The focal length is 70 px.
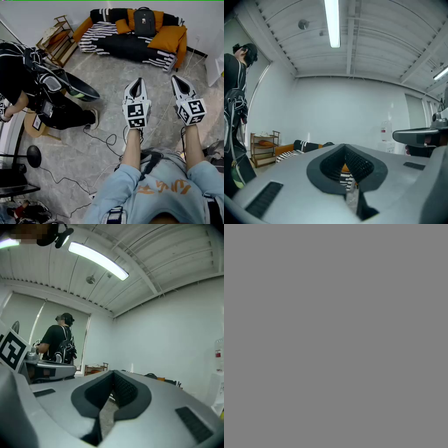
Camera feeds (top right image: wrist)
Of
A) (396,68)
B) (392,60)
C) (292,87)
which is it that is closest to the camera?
(392,60)

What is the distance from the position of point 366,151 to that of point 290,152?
1931 millimetres

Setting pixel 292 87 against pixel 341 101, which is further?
pixel 292 87

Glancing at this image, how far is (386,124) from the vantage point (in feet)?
4.14

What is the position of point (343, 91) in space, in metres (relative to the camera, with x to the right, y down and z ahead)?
(0.210, -0.616, 1.934)

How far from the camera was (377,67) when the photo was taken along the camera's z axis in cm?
151.4

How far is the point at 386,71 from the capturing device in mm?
1534

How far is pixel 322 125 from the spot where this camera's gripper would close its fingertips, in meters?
1.70

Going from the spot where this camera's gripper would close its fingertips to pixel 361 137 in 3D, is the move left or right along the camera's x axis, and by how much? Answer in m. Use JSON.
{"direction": "right", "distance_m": 0.609}

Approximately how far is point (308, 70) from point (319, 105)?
1396 mm

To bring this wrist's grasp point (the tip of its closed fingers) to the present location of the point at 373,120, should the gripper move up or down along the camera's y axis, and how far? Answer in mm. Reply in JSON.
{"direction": "down", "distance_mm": 172}

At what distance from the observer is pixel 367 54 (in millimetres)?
1230

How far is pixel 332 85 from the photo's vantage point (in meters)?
2.03

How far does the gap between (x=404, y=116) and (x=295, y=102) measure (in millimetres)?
3648

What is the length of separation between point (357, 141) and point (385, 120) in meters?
0.99

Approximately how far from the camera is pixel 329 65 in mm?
1814

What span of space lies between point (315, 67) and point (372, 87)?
2.00 m

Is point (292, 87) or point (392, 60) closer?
point (392, 60)

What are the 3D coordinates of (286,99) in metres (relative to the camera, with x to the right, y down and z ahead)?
(-1.678, -0.414, 2.007)

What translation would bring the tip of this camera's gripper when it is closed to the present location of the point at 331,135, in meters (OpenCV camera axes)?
(-0.148, 0.547, 1.542)

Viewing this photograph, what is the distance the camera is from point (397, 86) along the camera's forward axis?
5.867 ft

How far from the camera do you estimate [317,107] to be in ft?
6.18

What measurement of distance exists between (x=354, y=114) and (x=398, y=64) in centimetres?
202.8

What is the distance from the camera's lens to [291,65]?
1780 millimetres

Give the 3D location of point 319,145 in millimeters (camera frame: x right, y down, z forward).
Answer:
(-403, 802, 1473)

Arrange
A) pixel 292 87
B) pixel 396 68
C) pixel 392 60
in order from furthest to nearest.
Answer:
pixel 292 87 → pixel 396 68 → pixel 392 60

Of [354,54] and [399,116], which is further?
[399,116]
